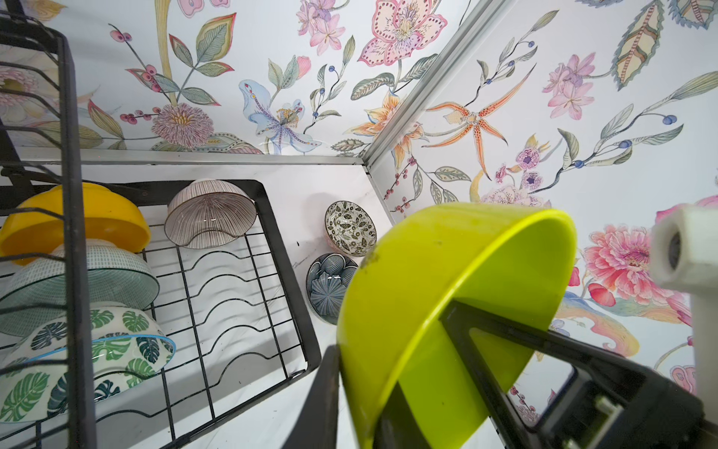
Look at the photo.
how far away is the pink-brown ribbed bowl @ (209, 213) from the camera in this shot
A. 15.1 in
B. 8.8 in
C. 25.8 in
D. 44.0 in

A. 15.1 in

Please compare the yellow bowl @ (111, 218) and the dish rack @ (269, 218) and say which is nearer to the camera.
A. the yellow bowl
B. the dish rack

A. the yellow bowl

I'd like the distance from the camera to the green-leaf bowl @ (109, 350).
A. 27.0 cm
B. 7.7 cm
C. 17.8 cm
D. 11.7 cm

A. 27.0 cm

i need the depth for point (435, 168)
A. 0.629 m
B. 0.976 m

A. 0.629 m

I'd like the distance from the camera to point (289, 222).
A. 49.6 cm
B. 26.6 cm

A. 49.6 cm

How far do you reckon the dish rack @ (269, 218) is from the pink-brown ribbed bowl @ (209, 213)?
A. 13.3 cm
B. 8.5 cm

B. 8.5 cm

